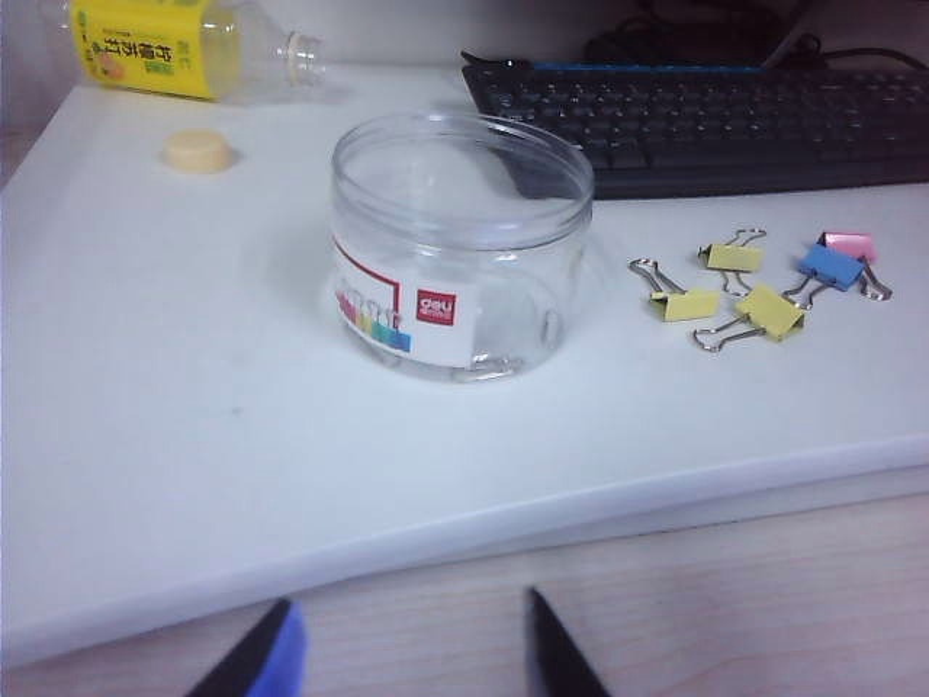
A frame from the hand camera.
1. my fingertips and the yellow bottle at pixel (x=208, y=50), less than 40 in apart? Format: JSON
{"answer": true}
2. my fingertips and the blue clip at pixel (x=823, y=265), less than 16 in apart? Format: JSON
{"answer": true}
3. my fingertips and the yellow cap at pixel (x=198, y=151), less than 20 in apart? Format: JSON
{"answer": true}
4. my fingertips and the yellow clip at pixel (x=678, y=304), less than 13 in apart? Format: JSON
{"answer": true}
